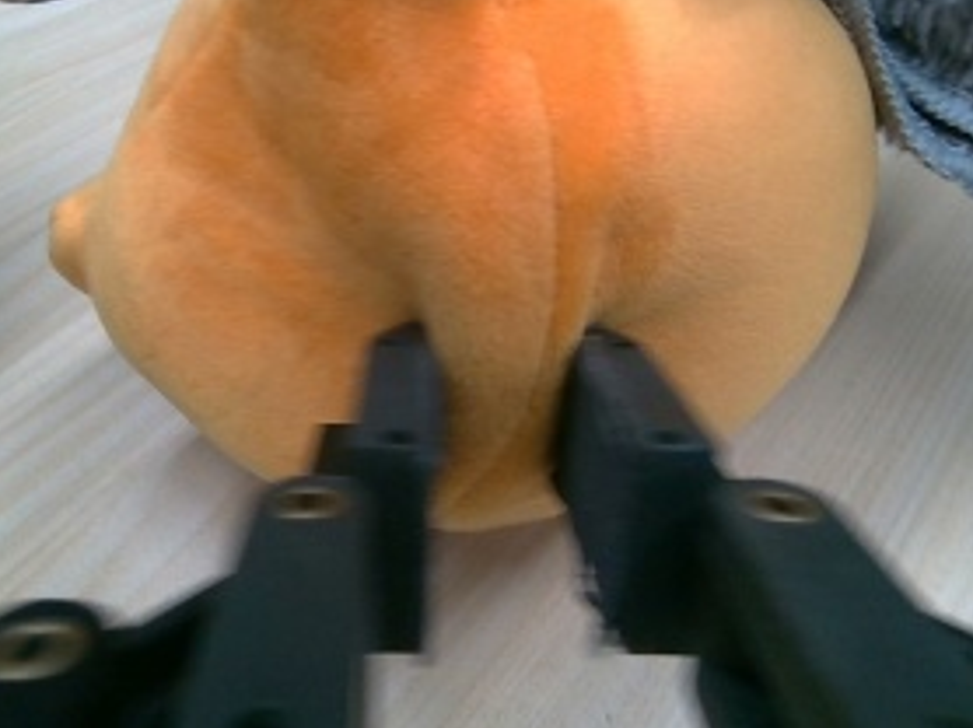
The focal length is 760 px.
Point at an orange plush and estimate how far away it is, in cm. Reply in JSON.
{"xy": [509, 138], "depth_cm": 10.3}
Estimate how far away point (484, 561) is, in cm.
16.0
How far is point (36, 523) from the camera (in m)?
0.166
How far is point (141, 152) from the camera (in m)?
0.114
